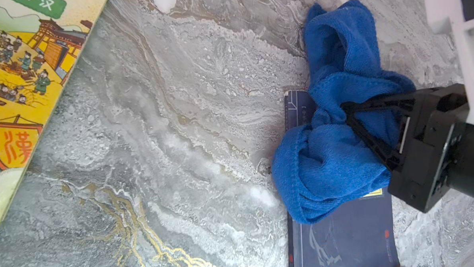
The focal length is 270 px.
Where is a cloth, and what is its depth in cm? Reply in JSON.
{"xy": [329, 169], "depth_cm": 22.2}
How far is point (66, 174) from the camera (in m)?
0.18
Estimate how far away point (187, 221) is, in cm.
21.6
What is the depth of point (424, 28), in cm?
37.5
